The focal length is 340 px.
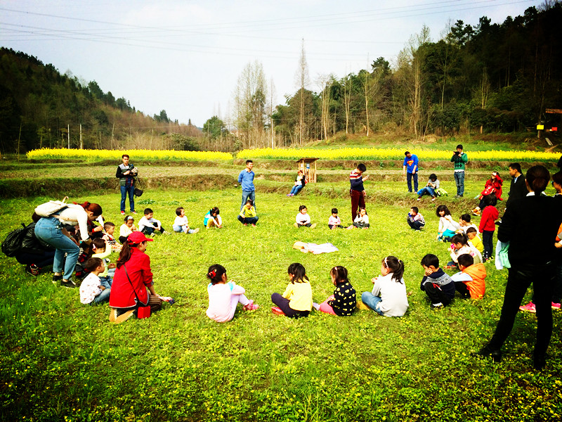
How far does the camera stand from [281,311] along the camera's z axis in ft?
20.9

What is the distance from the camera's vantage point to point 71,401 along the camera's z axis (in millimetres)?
4109

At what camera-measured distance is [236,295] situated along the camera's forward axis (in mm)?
6207

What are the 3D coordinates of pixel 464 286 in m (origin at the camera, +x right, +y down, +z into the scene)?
(3.66, 1.51, 6.80)

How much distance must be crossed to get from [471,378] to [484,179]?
22899 millimetres

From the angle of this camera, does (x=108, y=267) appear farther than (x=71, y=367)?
Yes

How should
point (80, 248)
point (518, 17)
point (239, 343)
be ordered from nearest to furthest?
point (239, 343)
point (80, 248)
point (518, 17)

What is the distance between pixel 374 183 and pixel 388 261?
17771mm

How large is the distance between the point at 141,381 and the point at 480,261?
7.39m

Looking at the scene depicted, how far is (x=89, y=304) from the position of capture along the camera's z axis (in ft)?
21.7

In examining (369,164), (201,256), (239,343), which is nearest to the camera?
(239,343)

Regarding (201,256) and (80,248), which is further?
(201,256)

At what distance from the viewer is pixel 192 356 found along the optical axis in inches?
198

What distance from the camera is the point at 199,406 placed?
4.08 m

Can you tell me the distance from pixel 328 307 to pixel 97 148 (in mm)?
76615

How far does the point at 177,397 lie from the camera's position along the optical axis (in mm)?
4223

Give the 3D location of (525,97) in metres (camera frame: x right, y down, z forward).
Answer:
(32.12, -14.89, 44.62)

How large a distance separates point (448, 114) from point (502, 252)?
51.4m

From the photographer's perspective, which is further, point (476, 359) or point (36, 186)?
point (36, 186)

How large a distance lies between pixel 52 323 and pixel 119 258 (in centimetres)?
161

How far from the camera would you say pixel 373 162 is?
29.2 meters

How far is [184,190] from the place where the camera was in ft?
76.1

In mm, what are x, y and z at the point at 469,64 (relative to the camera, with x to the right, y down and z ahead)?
(31057, -24117, 56000)
